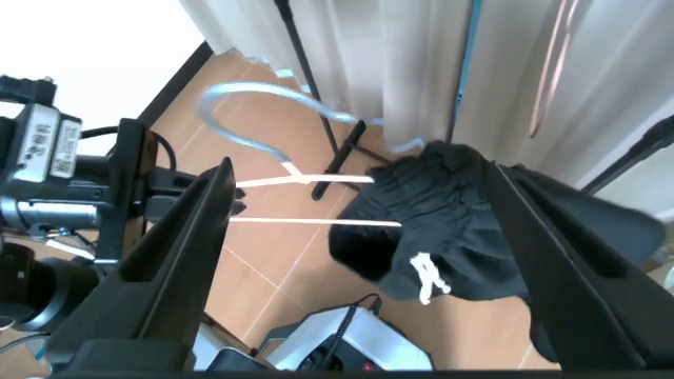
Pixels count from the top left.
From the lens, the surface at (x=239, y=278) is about 1.39 metres away.
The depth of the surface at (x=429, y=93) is 1.08 metres.
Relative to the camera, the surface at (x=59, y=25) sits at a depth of 1.26 metres.
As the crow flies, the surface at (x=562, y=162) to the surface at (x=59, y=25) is 1.79 metres.
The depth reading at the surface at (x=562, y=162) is 1.01 metres.
